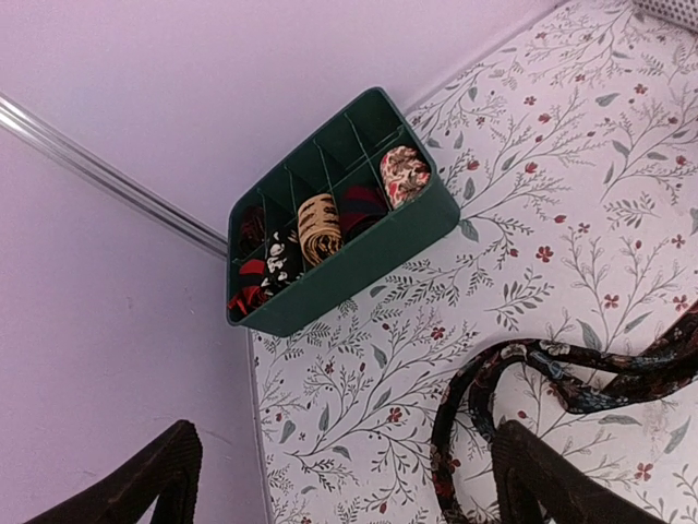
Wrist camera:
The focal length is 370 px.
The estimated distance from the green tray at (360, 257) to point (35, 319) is 38.8 centimeters.
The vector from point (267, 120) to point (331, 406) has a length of 41.4 centimeters.
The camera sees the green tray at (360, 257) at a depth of 38.2 centimeters.
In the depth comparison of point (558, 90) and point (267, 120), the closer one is point (558, 90).
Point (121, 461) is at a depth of 32.4 centimeters.
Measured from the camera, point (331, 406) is 38.9 centimeters away.
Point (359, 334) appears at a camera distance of 41.2 centimeters.
